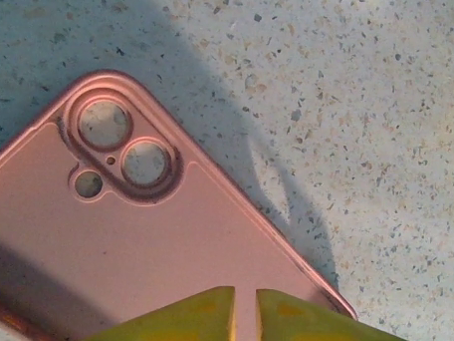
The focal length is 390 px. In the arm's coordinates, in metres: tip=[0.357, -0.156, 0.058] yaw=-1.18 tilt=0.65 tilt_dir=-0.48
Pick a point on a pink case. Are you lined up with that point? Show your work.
Pink case: at (120, 237)
Where the gripper would land, going straight down: (177, 258)
Gap right in the image ≈ -0.019 m
Gap up in the image ≈ 0.010 m
Image right, in the arm's axes = (cos(yaw), sin(yaw)) = (cos(-1.18), sin(-1.18)) = (0.381, -0.925)
Image up, in the arm's axes = (-sin(yaw), cos(yaw)) = (0.925, 0.381)
Move = gap right * image right + gap up * image up = -0.019 * (0.381, -0.925) + 0.010 * (0.925, 0.381) = (0.002, 0.021) m
Target = tip + move = (0.357, -0.156) + (0.002, 0.021) = (0.359, -0.135) m
Length of the move = sqrt(0.002^2 + 0.021^2) = 0.021 m
Lined up (within 0.02 m)? 0.021 >= 0.02, so no
